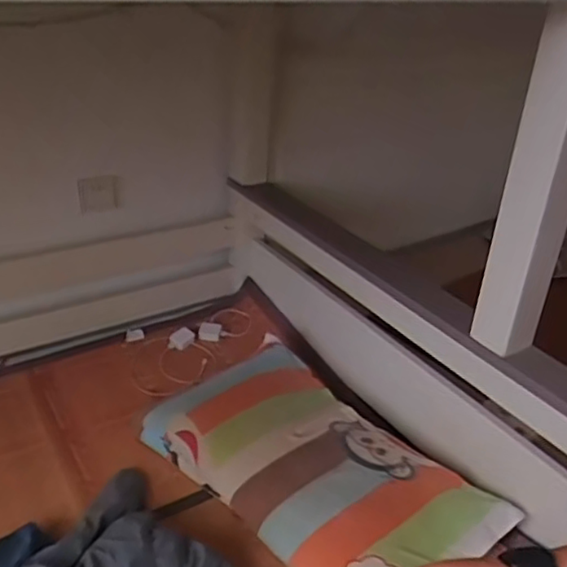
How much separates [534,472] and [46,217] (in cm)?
128.2

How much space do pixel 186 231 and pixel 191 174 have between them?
167mm

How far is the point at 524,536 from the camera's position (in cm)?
114.6

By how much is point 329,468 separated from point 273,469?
4.33 inches

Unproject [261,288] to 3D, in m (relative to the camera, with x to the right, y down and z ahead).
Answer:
(-0.061, 0.015, 1.817)

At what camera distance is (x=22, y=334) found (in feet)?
5.574

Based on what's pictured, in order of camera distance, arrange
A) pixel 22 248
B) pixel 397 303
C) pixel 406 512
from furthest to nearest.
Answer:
pixel 22 248, pixel 397 303, pixel 406 512

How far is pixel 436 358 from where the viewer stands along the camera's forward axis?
49.93 inches

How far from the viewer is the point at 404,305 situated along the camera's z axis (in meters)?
1.258

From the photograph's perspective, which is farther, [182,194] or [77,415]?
[182,194]

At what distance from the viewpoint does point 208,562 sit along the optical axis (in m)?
1.030

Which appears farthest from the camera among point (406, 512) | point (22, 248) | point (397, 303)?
point (22, 248)

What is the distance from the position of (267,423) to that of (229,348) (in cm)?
42.0

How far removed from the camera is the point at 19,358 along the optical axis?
1.646m

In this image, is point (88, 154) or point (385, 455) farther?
point (88, 154)

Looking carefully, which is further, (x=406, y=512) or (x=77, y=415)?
(x=77, y=415)

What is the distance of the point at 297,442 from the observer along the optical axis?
1.248m

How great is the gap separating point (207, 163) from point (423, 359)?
2.557ft

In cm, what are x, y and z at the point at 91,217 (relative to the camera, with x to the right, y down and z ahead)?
(-49.9, -17.0, 168.8)

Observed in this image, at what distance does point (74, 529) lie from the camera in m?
1.126

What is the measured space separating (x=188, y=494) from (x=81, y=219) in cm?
78.4

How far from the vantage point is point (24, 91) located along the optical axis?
1427 millimetres

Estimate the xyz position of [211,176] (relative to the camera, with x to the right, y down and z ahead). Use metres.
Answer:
(-0.190, -0.283, 1.710)
